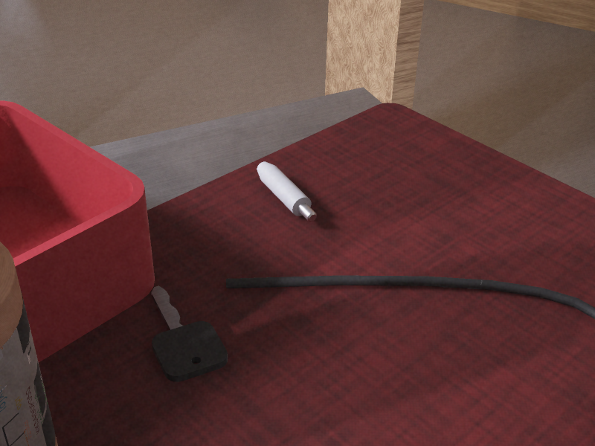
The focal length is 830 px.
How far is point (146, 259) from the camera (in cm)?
36.5
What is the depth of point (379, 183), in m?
0.450
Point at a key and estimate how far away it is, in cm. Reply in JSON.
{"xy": [185, 343], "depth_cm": 34.6}
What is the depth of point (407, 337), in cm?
35.6
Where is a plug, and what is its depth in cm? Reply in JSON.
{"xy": [286, 191], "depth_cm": 42.5}
